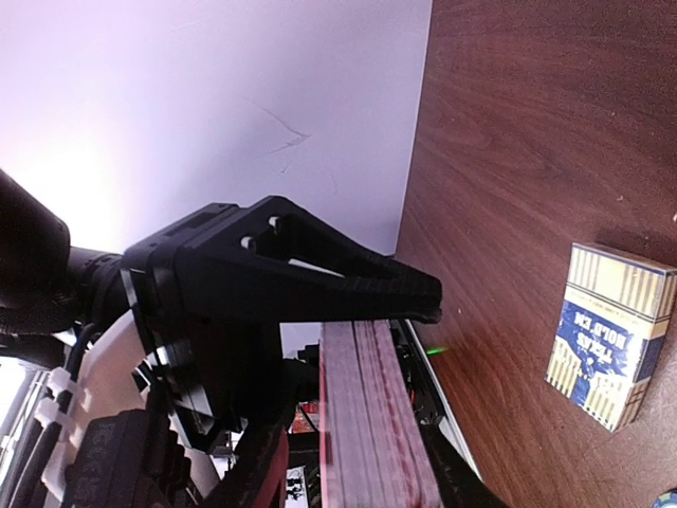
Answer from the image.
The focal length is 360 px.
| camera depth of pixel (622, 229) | 16.0 centimeters |
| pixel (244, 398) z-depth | 15.4 centimeters |
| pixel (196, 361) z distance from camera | 10.8 centimeters |
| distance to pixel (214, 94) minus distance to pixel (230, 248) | 34.2 centimeters |
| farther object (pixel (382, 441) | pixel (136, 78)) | Pixel (136, 78) |
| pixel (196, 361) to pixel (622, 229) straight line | 21.8 centimeters |
